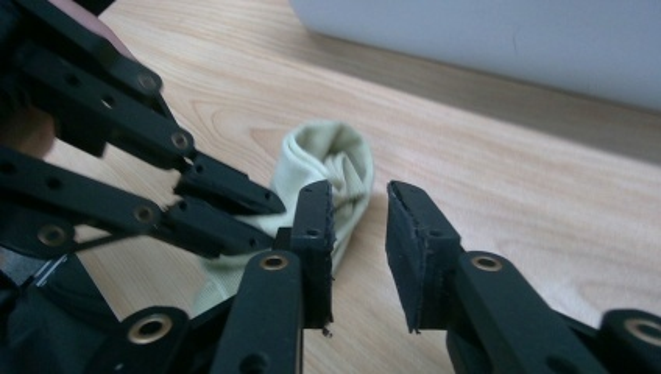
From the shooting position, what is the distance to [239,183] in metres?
0.124

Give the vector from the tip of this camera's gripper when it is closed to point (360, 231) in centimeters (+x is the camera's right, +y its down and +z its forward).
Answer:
(0.6, 1.4, 4.5)

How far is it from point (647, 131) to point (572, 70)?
0.126 ft

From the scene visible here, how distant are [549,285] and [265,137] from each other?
162 mm

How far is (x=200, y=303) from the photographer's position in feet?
0.541

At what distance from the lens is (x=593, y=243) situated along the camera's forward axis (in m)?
0.124

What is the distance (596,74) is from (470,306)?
0.127m

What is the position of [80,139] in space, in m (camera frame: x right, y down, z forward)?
(-0.087, -0.017, 0.117)

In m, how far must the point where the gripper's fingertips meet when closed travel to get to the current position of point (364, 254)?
0.046

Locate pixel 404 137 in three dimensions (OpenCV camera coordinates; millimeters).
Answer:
(39, -25, 175)

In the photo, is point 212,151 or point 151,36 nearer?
point 212,151

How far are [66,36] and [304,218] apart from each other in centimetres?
9.4

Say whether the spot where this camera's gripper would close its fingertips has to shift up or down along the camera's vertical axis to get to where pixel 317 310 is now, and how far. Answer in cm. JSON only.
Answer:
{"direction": "down", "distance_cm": 2.0}

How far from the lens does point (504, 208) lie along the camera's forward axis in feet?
0.462

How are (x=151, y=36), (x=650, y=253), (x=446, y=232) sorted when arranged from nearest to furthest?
(x=446, y=232) → (x=650, y=253) → (x=151, y=36)

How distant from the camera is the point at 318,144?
12.0 cm

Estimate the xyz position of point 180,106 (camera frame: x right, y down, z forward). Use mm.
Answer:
(-115, -61, 258)

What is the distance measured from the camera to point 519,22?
134mm

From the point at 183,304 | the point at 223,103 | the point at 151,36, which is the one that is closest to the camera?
the point at 183,304

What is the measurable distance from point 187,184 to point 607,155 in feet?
0.540

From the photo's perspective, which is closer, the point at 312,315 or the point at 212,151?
the point at 312,315

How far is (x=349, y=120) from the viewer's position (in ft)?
0.634

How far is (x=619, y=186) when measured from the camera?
0.130m

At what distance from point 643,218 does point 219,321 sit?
14.8 centimetres

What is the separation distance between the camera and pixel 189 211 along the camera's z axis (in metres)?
0.110

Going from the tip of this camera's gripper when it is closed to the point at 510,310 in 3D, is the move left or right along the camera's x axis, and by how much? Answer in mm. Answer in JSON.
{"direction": "right", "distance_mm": 21}

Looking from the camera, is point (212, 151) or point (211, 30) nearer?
point (212, 151)
